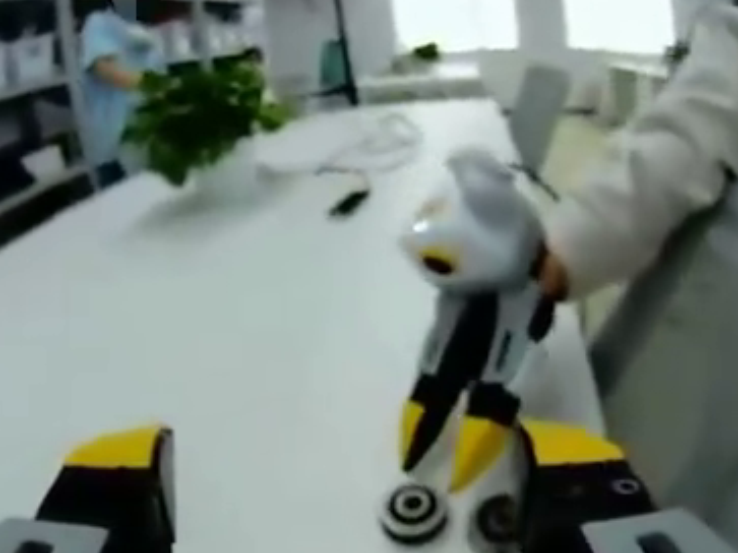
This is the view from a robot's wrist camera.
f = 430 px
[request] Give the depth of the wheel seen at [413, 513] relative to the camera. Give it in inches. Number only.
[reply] 9.2
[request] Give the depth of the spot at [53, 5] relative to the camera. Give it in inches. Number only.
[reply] 64.3
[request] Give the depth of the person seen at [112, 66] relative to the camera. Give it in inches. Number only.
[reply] 52.4
